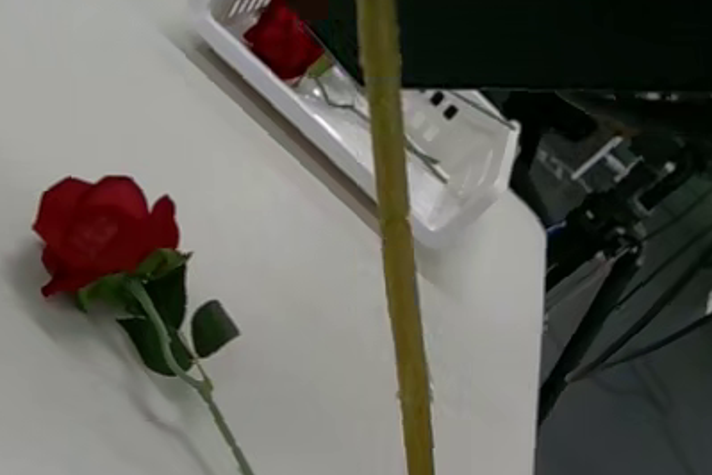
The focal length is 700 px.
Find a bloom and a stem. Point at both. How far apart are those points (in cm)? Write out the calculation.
Bloom: at (81, 231), depth ≈ 39.9 cm
Stem: at (206, 386), depth ≈ 41.7 cm
Difference across the image ≈ 11.3 cm
Depth difference = 41.7 - 39.9 = 1.8 cm
Total distance = √(difference across the image² + depth difference²) = √(11.3² + 1.8²) = 11.4 cm
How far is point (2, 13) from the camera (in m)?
0.542
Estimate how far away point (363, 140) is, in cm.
84.7
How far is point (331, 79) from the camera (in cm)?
87.6
